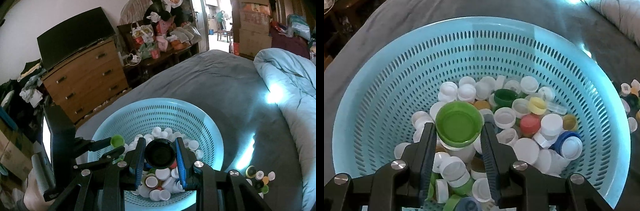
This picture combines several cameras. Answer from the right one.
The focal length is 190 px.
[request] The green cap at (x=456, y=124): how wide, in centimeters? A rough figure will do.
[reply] I'd estimate 3cm.
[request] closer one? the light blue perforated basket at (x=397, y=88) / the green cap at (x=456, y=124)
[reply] Going with the green cap.
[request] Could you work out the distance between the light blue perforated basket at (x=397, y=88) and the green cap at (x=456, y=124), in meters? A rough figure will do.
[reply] Close to 0.19m.
